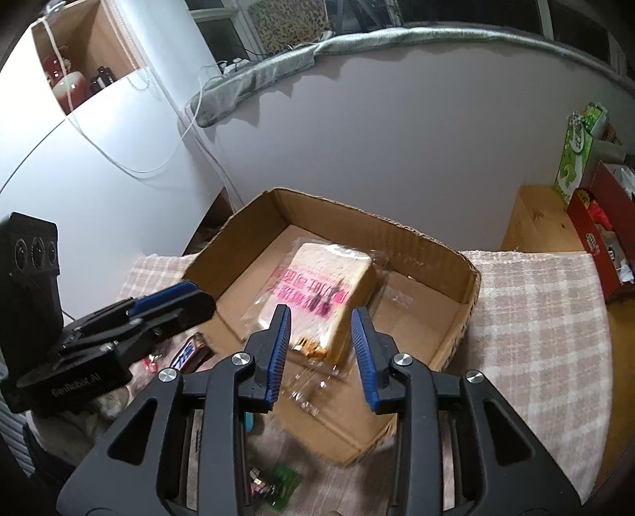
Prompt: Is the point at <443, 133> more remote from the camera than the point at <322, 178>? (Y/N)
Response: N.

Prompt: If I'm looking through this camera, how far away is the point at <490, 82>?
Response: 35 centimetres.

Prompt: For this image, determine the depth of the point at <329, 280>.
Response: 21 centimetres.

